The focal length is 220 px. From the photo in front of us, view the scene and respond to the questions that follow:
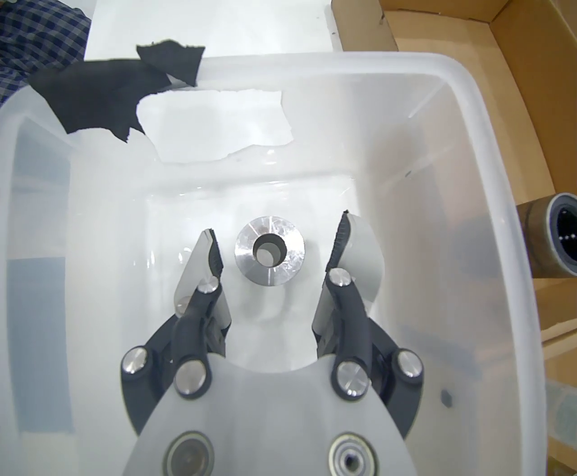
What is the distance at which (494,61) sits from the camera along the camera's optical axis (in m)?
0.211

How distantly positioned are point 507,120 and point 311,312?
0.276m

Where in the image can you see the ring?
(270, 276)

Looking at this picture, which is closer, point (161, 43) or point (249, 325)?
point (161, 43)

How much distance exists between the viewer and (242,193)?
172 mm

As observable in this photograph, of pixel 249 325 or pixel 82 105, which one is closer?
pixel 82 105

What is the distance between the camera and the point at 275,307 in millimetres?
160

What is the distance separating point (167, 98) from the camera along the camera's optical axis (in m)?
0.086

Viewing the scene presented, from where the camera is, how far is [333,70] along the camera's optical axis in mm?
85

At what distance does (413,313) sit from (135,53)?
316 millimetres

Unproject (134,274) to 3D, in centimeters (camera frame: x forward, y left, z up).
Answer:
(15.2, 10.5, -3.3)

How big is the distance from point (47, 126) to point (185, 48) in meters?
0.072

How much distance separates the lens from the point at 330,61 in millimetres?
84

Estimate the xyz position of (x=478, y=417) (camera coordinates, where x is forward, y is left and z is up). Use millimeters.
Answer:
(86, -90, -86)

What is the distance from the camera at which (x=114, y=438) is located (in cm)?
11.7

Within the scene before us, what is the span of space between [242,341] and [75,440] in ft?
0.389

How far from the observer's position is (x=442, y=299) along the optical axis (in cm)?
10.6

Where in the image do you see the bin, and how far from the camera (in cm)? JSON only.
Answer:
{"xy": [478, 189], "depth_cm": 8.3}

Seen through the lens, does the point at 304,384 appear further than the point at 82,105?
No
